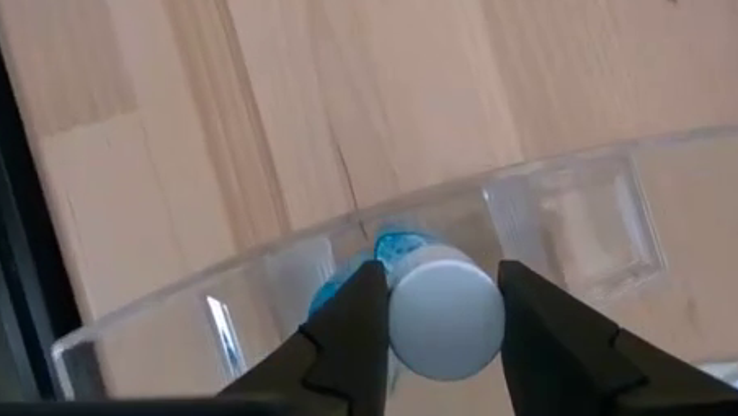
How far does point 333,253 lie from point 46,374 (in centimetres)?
12.4

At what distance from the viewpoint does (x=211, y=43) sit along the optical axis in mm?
210

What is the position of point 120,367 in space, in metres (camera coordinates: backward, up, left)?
(-0.220, -0.064, 0.100)

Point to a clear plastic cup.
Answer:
[613,216]

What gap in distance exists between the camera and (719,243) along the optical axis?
19.3 cm

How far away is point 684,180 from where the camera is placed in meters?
0.194

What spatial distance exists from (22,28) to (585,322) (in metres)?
0.239

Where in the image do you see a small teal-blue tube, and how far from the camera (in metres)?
(444,315), 0.095 metres

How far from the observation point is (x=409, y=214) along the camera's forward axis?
0.671ft

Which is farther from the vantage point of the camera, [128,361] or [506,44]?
[128,361]

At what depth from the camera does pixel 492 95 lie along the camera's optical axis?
0.654ft

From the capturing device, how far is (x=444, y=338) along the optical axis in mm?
95

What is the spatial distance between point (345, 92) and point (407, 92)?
0.079 feet

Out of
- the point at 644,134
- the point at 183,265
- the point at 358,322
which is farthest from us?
the point at 183,265

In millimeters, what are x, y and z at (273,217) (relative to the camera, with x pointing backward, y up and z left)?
(-210, -4, 37)

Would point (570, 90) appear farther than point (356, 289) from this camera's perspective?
Yes

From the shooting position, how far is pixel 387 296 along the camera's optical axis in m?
0.091

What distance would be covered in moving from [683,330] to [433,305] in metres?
0.151

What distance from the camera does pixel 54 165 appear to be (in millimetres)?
219
